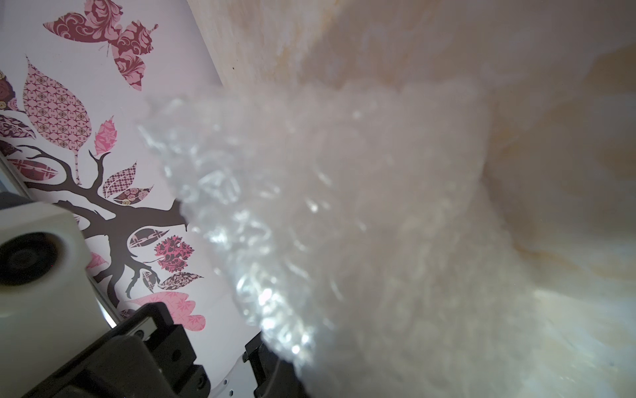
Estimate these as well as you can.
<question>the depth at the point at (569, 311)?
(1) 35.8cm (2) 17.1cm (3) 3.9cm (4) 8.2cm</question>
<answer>4</answer>
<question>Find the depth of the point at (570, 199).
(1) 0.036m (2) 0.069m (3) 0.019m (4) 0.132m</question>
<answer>2</answer>
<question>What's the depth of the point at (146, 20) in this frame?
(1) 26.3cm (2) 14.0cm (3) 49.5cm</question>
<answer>3</answer>
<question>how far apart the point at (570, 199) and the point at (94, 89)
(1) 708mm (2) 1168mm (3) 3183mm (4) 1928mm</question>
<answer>1</answer>
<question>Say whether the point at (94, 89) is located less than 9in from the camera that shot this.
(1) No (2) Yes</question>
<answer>1</answer>
